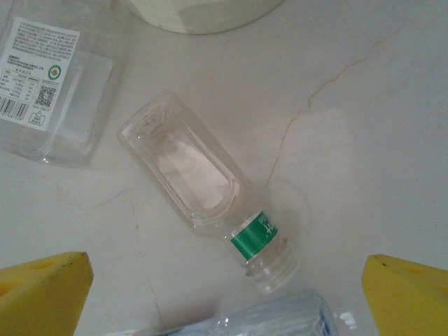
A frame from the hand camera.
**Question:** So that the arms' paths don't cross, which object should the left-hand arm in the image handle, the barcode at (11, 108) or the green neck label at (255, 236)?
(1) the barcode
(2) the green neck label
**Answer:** 1

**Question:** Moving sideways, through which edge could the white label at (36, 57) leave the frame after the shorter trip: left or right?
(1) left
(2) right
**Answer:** 1

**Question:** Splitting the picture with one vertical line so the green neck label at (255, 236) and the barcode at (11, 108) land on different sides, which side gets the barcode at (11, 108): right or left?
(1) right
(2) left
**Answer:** 2

